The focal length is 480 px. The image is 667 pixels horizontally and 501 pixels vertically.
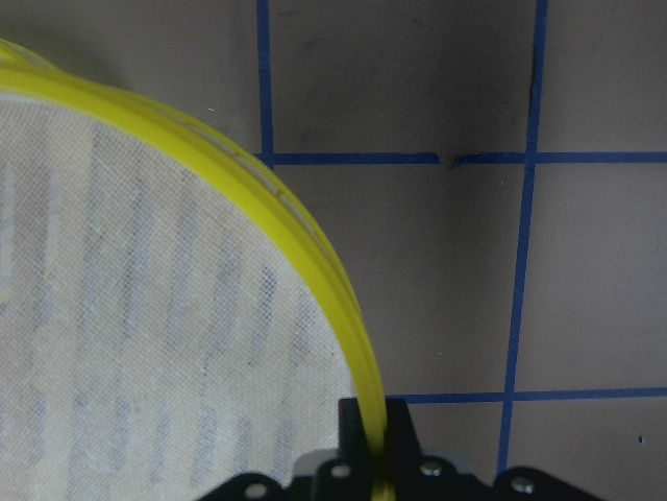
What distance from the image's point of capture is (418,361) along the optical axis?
0.48 m

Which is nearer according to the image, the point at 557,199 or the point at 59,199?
the point at 59,199

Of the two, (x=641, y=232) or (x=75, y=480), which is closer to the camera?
(x=75, y=480)

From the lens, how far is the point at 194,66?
407 mm

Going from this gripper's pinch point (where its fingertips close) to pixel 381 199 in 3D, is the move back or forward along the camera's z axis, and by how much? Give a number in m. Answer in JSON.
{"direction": "forward", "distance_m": 0.279}

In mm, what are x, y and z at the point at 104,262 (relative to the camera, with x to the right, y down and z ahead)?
(-75, 5, 153)

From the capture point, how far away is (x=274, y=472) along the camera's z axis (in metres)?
0.17

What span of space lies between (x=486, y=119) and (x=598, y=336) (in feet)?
0.80

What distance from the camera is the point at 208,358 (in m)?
0.16

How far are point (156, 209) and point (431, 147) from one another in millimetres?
323

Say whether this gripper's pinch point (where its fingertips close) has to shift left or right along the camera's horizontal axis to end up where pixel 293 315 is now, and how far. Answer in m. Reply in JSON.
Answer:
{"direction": "left", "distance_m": 0.026}

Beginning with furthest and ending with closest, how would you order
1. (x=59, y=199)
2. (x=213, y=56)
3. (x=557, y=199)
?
(x=557, y=199)
(x=213, y=56)
(x=59, y=199)

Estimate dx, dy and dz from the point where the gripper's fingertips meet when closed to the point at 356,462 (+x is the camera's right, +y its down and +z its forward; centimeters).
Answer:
(-0.7, -0.7, -4.2)

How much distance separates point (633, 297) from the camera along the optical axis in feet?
1.54

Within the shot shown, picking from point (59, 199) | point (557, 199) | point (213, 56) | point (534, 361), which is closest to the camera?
point (59, 199)

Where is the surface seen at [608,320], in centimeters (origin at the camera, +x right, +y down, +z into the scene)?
(26.5, 7.3, 47.4)

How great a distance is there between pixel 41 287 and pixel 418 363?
0.38 m

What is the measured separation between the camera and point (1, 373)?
0.16 m

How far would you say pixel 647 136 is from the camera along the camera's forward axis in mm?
435

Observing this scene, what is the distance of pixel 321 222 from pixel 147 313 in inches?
11.49

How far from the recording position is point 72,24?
1.299 feet

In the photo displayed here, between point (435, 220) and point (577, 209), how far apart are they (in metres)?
0.13

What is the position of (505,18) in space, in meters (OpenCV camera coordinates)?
(0.141, -0.195, 0.408)

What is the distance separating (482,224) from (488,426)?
211 mm

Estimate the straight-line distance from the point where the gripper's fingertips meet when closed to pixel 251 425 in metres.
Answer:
0.04

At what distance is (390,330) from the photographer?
1.534ft

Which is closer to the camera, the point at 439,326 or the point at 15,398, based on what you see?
the point at 15,398
